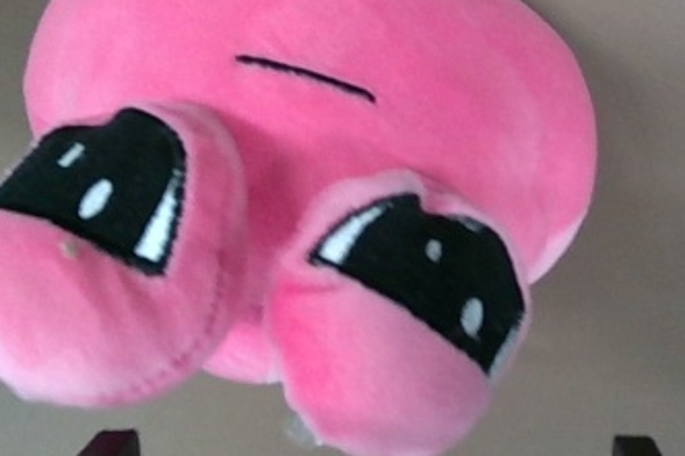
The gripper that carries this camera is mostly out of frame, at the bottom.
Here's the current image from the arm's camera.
Query: The toy seen at x=306, y=170 — how far ahead of the fingertips along the approach axis? (Unit: centimetres) Roughly is fine.
Result: 3 cm
Query: To grab the toy seen at x=306, y=170, do I steer left or right?
a. left b. right
Result: a
